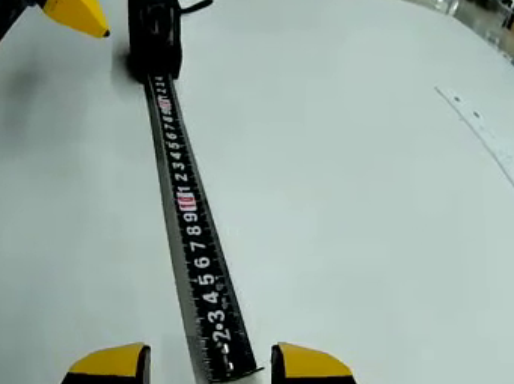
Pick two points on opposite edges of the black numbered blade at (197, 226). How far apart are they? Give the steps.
Physical size ≈ 2.6 cm
Endpoints: (169, 235), (213, 222)
Size in the image = √((213 - 169)² + (235 - 222)²) = 46 px
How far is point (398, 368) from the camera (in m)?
0.137
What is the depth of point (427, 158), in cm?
24.1
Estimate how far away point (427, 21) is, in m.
0.537
